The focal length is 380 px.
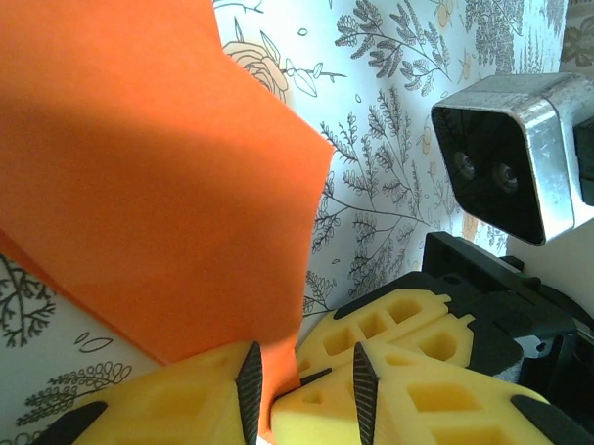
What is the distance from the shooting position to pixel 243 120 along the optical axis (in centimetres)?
9.2

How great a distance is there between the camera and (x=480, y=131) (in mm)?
105

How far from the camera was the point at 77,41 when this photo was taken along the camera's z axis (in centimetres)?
6.4

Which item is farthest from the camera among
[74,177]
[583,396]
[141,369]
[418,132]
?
[418,132]

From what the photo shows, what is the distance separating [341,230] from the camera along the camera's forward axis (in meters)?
0.142

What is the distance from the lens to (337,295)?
0.146 meters

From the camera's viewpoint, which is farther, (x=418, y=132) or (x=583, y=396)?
(x=418, y=132)

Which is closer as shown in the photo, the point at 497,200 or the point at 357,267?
the point at 497,200

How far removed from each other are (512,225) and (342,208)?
5.6 cm

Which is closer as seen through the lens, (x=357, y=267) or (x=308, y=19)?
(x=308, y=19)

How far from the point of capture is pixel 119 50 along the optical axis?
7.0cm

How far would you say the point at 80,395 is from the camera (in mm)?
77

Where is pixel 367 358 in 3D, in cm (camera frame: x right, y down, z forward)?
(1.5, 2.9, 8.0)

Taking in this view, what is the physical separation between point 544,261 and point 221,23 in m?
0.131

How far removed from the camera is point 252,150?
0.095m

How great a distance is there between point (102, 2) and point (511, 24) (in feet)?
1.055

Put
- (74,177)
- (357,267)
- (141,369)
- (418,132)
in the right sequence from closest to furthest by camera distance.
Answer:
1. (74,177)
2. (141,369)
3. (357,267)
4. (418,132)

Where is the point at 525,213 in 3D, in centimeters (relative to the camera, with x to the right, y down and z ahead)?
(6.4, -0.2, 10.5)

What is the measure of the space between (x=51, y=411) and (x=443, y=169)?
0.672ft

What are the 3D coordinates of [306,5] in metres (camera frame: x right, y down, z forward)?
(0.003, -0.064, 0.112)

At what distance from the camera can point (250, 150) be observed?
0.094m

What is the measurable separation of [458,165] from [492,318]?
0.048 meters

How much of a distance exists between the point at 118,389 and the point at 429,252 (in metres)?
0.132
